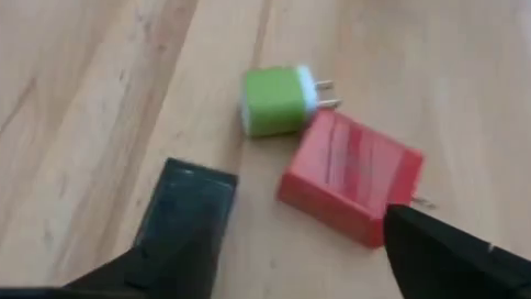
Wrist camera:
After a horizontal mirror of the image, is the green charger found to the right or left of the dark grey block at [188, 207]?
Left.

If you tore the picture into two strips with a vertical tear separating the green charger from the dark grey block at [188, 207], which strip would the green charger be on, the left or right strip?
Right.

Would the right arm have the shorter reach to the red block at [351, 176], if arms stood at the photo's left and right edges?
Yes.

